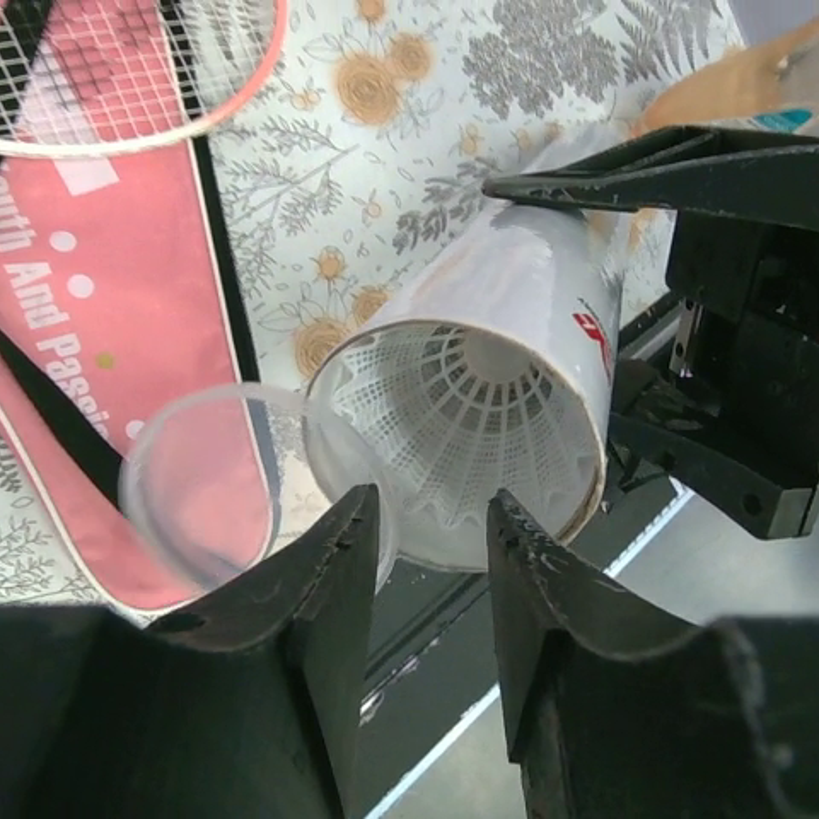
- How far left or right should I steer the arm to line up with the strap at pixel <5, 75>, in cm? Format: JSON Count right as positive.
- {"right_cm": -21.1}
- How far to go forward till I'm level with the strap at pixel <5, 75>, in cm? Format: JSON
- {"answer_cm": 25.1}
